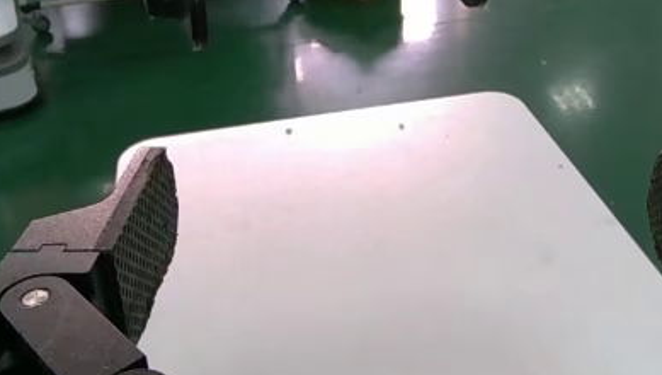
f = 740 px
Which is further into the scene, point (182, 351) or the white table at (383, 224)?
The white table at (383, 224).
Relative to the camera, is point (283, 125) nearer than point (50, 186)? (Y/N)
Y.
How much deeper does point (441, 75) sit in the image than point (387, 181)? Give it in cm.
Approx. 178.9 cm.
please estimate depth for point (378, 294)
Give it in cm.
Approx. 78.6 cm.
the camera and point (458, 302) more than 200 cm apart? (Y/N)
N.
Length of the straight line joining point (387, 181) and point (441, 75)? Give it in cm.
Approx. 186.6 cm.
